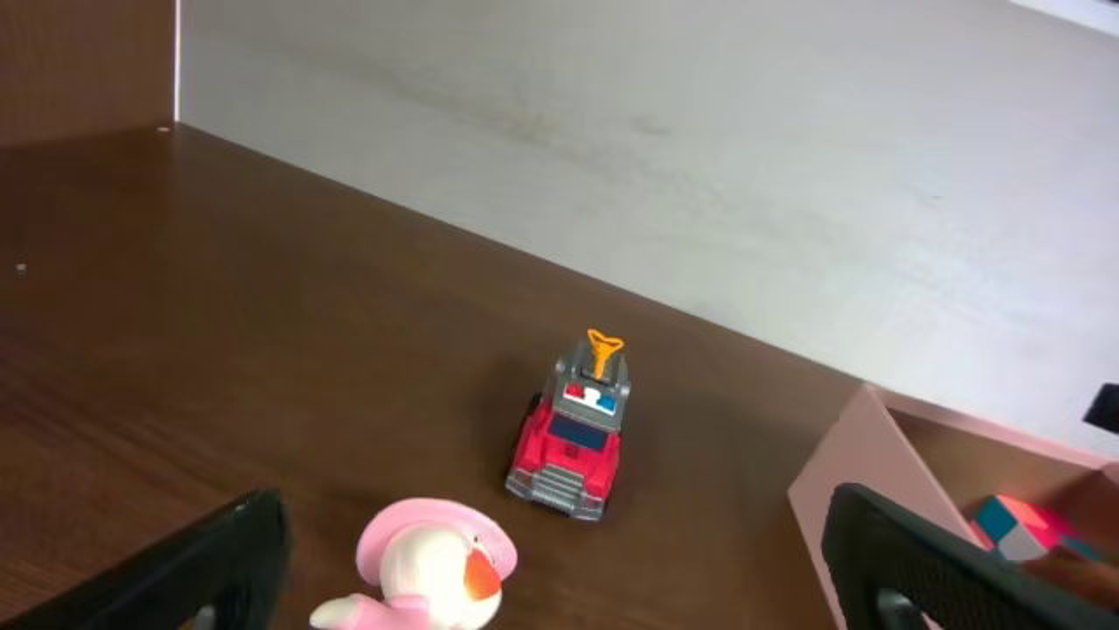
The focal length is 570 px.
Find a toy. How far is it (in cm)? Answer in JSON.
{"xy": [569, 447], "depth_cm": 31.3}
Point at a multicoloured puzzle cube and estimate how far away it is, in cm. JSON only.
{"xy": [1020, 531], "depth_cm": 36.4}
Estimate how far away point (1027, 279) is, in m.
0.552
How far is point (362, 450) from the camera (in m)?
0.323
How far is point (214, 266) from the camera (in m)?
0.433
